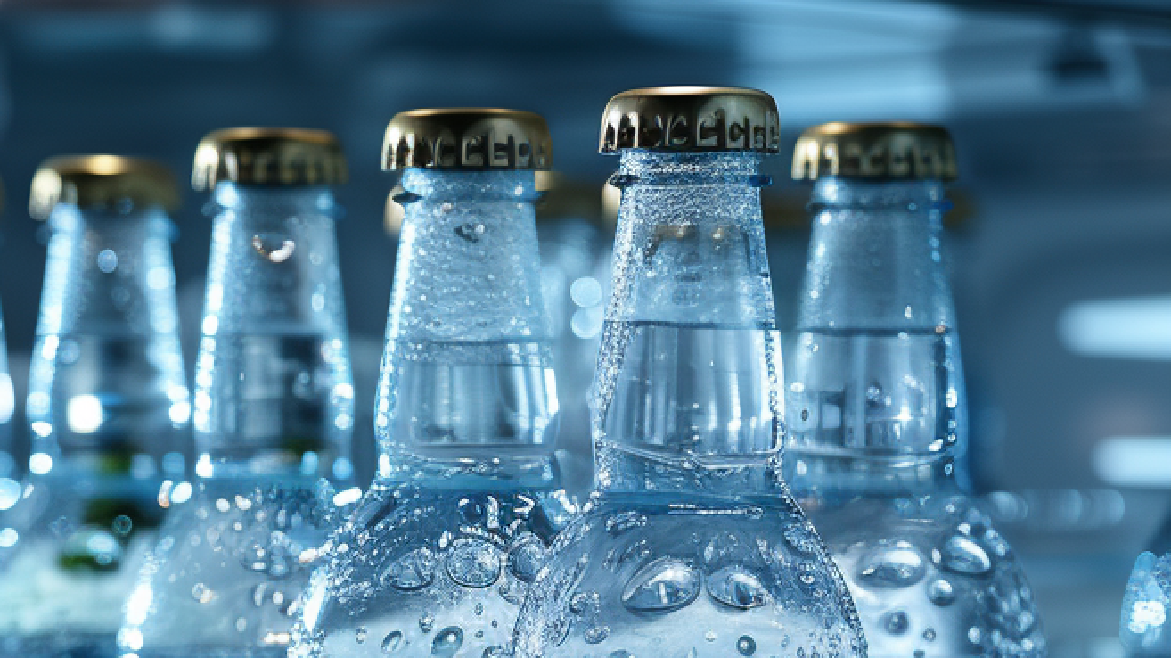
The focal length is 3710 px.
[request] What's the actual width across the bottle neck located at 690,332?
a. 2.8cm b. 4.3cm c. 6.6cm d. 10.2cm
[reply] a
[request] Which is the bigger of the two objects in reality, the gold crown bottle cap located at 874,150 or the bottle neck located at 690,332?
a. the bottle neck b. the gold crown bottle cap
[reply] a
